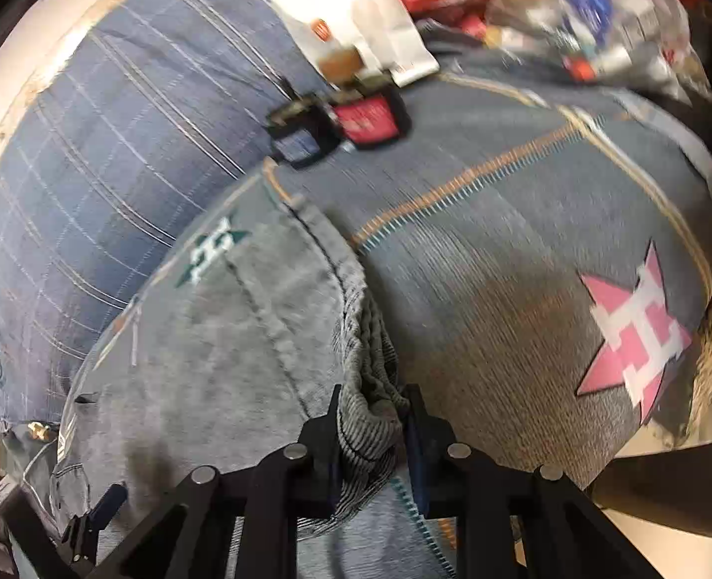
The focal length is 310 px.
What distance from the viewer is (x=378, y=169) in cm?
22.2

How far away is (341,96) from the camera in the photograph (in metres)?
0.215

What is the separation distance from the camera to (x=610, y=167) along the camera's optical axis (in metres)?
0.133

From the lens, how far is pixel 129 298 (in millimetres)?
431

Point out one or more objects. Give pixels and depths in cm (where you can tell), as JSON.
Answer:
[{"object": "bed cover", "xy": [516, 240], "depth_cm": 14.4}, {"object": "pants", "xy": [207, 350]}, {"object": "pink star", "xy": [635, 330]}]

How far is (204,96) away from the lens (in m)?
0.343

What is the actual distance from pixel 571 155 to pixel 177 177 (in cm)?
48.0

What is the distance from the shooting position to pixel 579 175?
0.468 feet

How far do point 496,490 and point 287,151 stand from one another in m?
0.289

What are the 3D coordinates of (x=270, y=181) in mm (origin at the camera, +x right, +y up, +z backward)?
(-88, 111, -294)

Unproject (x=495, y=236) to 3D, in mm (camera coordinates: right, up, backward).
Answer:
(75, 30, -151)

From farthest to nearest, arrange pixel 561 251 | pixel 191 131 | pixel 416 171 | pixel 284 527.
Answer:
pixel 191 131, pixel 416 171, pixel 561 251, pixel 284 527

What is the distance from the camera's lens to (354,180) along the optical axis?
22.8cm

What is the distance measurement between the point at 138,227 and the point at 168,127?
16.2 cm

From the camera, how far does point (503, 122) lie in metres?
0.192

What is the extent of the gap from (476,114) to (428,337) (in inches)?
7.61

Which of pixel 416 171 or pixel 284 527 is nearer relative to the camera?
pixel 284 527

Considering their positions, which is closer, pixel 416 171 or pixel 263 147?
pixel 416 171
